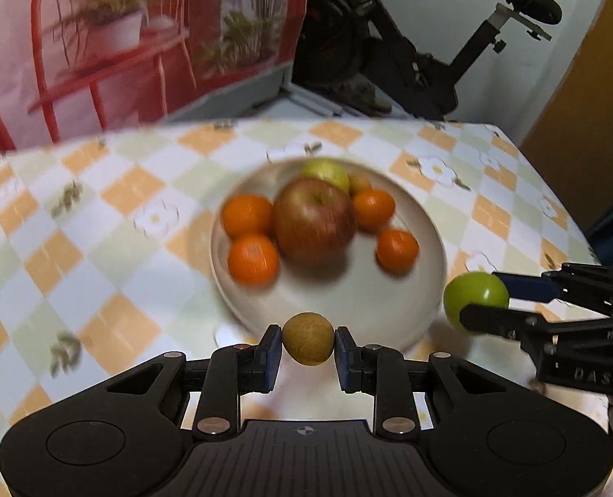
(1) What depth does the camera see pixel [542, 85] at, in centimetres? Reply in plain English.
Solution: The range from the camera to pixel [542, 85] is 87.5 centimetres.
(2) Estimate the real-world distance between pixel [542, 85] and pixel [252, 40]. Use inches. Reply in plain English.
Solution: A straight line from pixel [542, 85] to pixel [252, 40] would be 44.6 inches long.
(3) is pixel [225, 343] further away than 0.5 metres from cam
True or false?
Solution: False
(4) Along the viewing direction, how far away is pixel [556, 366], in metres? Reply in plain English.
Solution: Looking through the camera, pixel [556, 366] is about 0.106 metres away.
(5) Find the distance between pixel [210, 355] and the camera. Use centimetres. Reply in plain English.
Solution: From the lens, pixel [210, 355] is about 20.7 centimetres away.
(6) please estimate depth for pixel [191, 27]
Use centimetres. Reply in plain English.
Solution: Measured from the camera, pixel [191, 27] is 65.2 centimetres away.
